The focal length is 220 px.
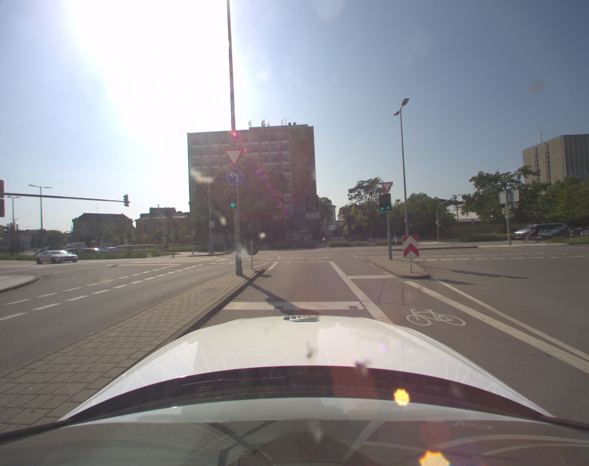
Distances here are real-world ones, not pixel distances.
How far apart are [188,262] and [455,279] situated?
1597 centimetres

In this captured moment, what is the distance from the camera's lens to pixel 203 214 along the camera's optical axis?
155 ft

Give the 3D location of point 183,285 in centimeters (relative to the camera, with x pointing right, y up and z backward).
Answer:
(-374, -173, -717)

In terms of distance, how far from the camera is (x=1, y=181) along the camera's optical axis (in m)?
14.2

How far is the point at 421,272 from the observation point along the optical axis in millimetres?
7545

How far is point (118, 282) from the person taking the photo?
8.58 meters

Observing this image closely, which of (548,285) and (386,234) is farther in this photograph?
(386,234)

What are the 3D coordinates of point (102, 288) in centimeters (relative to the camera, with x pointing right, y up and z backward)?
(-669, -192, -753)

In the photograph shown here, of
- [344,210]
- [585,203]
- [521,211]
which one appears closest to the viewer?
[521,211]

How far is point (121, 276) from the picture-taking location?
10499 mm

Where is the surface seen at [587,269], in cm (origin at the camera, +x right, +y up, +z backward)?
(955, -124, -729)

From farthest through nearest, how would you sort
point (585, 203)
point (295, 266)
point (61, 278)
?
1. point (585, 203)
2. point (61, 278)
3. point (295, 266)

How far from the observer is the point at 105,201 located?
19.6 metres

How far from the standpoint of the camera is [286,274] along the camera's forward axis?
333 inches

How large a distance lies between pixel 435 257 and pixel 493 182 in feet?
143

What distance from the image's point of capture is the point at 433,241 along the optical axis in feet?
106

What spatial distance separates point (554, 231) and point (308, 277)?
3172 centimetres

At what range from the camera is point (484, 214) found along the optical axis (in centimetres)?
4263

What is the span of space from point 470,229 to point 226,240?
5960cm

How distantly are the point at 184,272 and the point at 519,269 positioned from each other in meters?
13.5

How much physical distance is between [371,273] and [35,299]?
10.7 metres

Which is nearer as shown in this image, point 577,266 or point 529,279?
point 529,279

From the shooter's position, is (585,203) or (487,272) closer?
(487,272)
